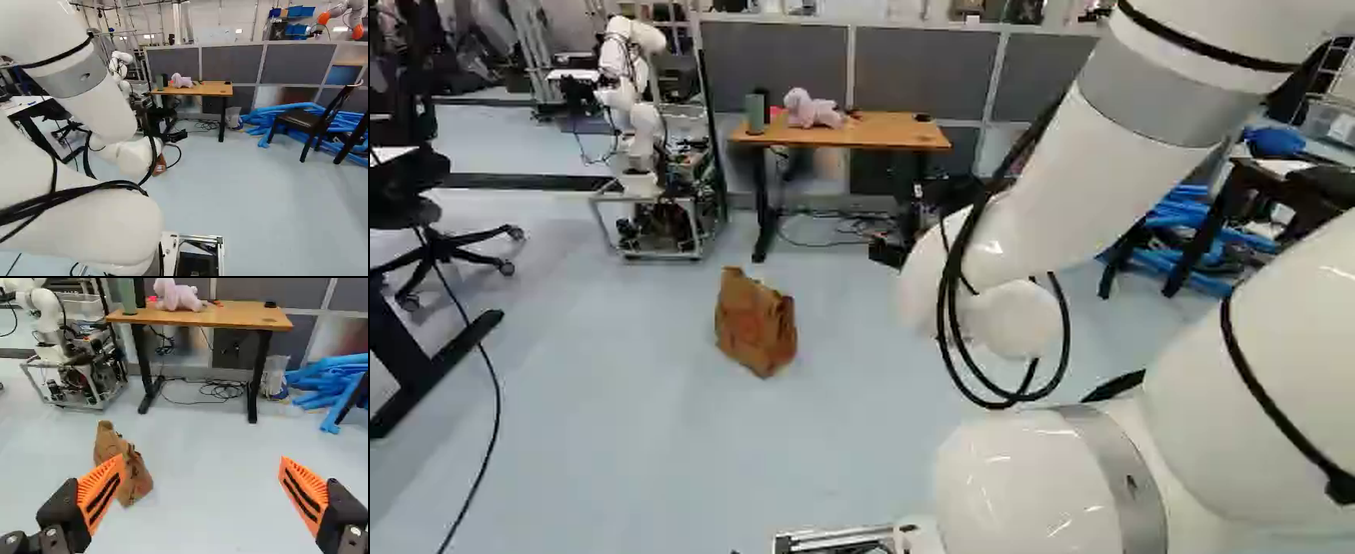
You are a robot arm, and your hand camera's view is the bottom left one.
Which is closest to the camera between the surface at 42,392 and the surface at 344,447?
the surface at 344,447
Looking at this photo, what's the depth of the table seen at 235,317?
approx. 3.7 feet
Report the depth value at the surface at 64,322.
approx. 4.2 feet
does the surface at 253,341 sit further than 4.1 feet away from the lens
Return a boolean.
true
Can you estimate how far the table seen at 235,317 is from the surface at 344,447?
approx. 3.7 feet
